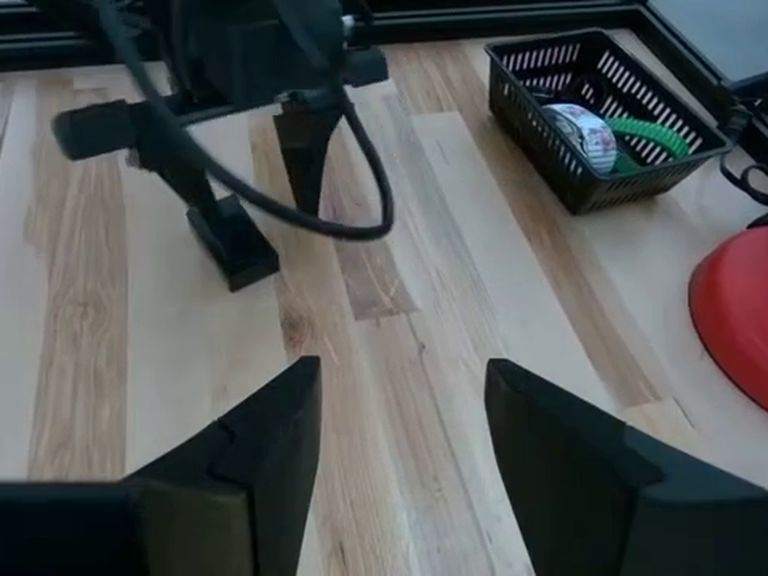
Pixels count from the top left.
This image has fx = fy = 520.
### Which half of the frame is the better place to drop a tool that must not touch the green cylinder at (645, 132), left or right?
left

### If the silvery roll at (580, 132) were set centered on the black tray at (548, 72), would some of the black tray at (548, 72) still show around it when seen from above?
yes

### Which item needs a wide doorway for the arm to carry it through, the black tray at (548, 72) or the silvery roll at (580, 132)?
the black tray

